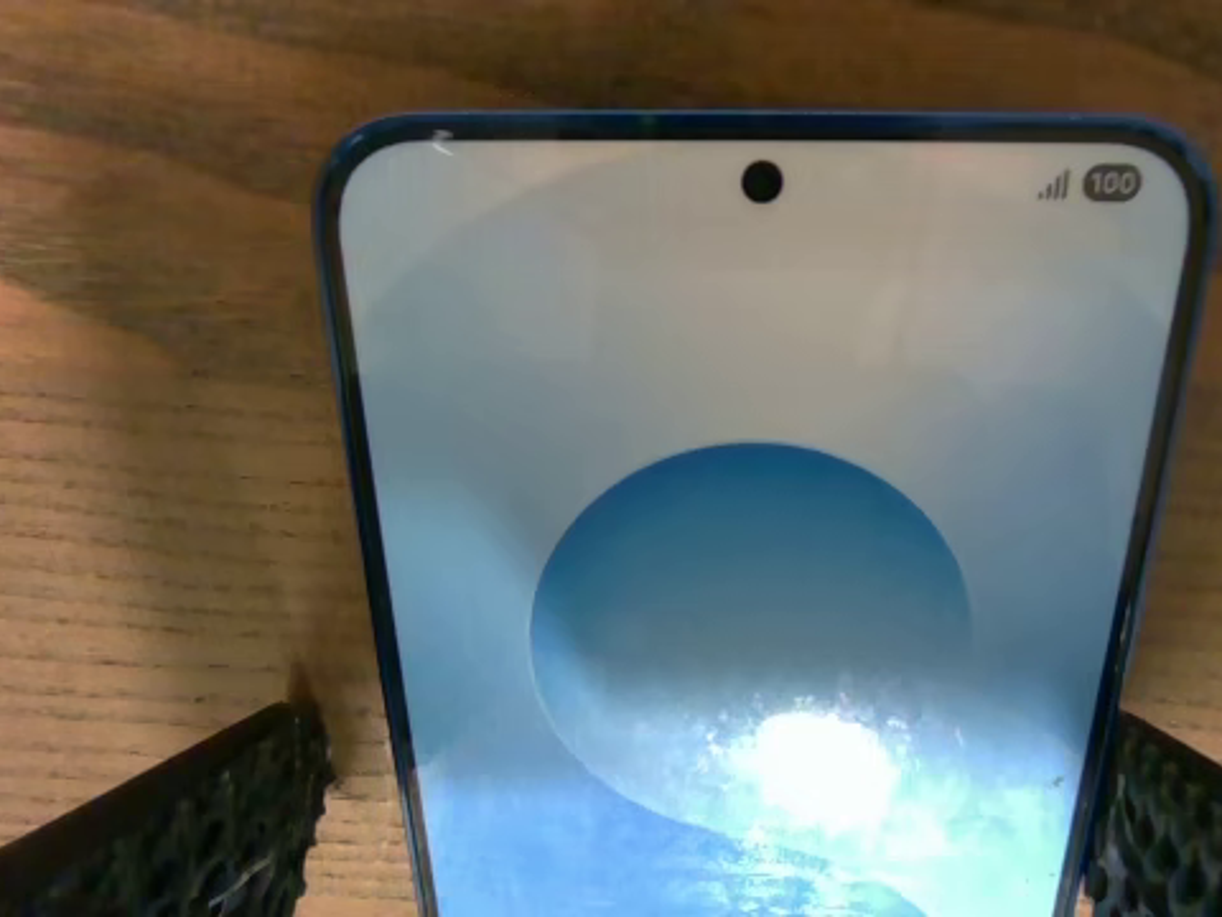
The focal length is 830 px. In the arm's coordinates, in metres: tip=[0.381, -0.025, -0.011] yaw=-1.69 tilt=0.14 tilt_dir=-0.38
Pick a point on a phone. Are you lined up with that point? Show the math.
Phone: pixel (762, 355)
Spot straight below the gripper: (695, 752)
Offset right in the image: about 0.005 m
Offset up in the image: about 0.047 m
Image right, in the arm's axes = (cos(yaw), sin(yaw)) = (cos(-1.69), sin(-1.69)) = (-0.119, -0.993)
Image up, in the arm's axes = (-sin(yaw), cos(yaw)) = (0.993, -0.119)
Move = offset right * image right + offset up * image up = 0.005 * (-0.119, -0.993) + 0.047 * (0.993, -0.119) = (0.046, -0.011) m
Goal = tip + move = (0.381, -0.025) + (0.046, -0.011) = (0.427, -0.036) m
Length of the move = sqrt(0.046^2 + (-0.011)^2) = 0.047 m
Lined up (within 0.02 m)? 0.047 >= 0.02, so no
